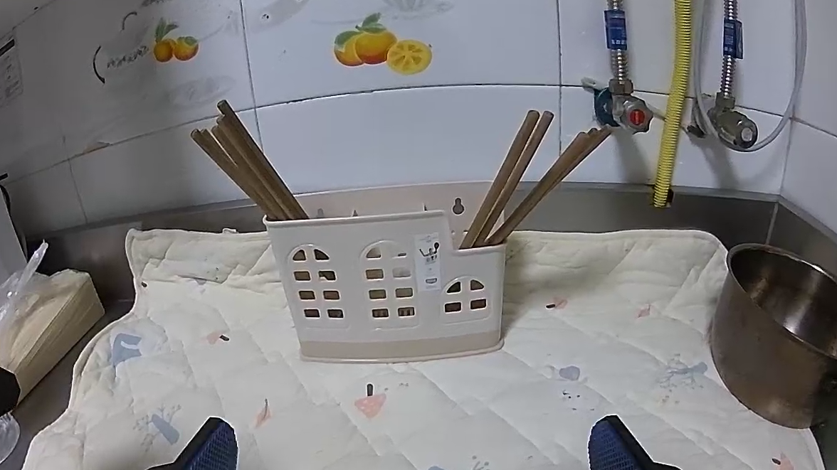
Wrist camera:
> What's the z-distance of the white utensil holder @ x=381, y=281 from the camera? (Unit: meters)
0.356m or so.
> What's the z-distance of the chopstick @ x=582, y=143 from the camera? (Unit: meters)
0.263m or so.
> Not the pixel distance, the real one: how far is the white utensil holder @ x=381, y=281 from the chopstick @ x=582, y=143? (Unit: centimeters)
roughly 18.9cm
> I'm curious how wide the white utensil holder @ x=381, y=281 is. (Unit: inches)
7.4in or so.
